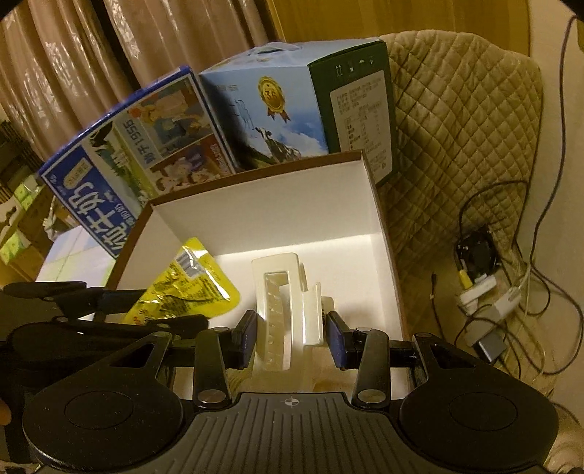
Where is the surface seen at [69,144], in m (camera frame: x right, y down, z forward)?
(-0.318, -0.154, 0.272)

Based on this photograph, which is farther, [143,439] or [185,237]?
[185,237]

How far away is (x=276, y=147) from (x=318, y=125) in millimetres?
108

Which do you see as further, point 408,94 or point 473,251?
point 473,251

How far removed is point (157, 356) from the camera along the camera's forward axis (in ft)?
0.237

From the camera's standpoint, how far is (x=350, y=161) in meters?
0.245

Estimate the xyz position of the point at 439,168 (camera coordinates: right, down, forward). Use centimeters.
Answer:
(27.4, -15.5, 43.8)

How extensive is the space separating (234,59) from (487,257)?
2.214 ft

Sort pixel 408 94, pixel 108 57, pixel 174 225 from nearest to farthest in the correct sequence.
pixel 174 225, pixel 408 94, pixel 108 57

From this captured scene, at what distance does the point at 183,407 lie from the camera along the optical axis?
55 mm

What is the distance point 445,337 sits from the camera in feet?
1.669

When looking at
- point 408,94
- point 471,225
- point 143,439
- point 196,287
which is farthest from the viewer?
point 471,225

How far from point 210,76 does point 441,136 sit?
1.265 feet

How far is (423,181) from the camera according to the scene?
453 mm

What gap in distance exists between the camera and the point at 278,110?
0.281 m

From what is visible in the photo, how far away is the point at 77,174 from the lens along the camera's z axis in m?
0.305

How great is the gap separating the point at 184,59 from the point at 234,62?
100.1cm

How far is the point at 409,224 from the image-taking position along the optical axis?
52.5 cm

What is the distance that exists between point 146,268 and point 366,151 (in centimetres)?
28.8

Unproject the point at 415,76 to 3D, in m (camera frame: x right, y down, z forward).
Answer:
(0.197, -0.280, 0.338)

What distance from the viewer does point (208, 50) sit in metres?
0.982

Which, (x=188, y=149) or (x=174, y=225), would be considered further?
(x=188, y=149)

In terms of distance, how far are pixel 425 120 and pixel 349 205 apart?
24.9 cm
